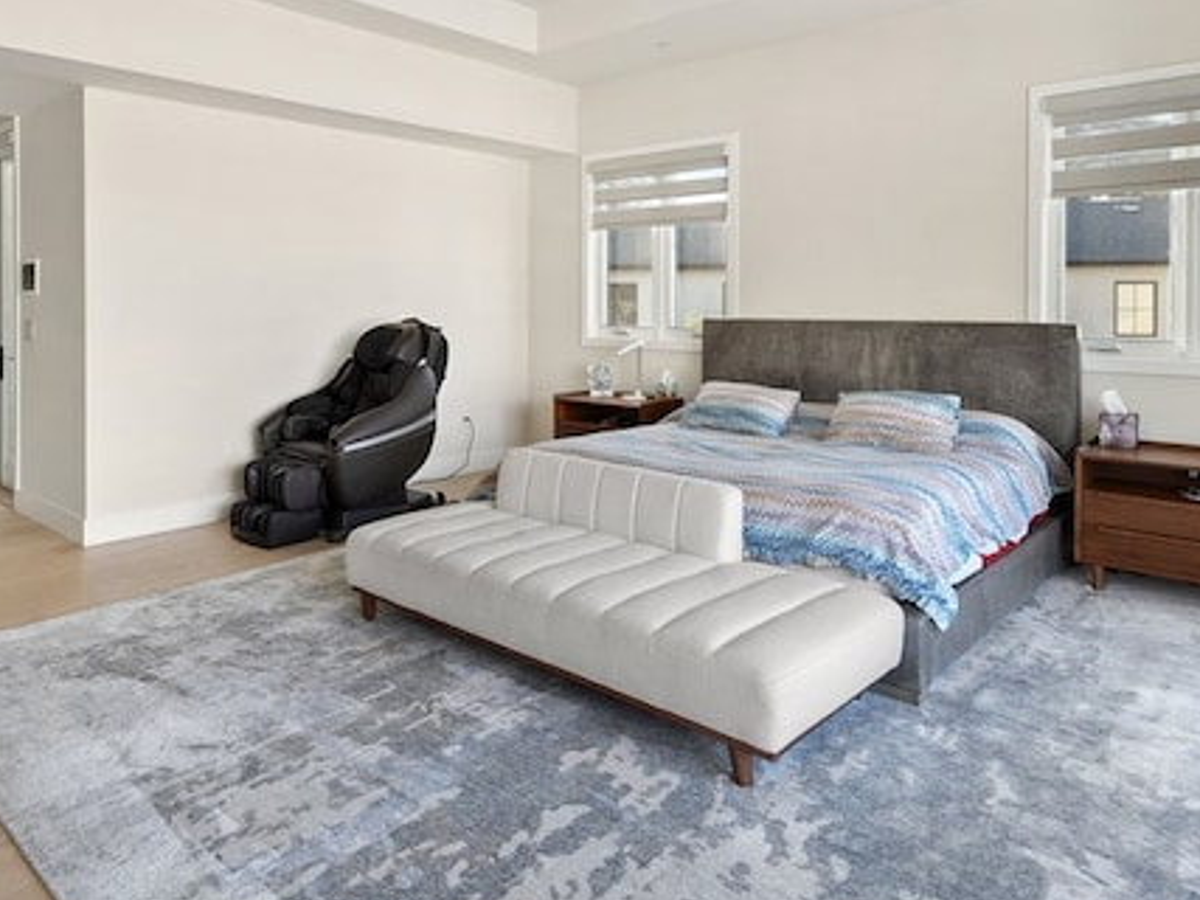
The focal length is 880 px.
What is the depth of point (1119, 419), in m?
3.975
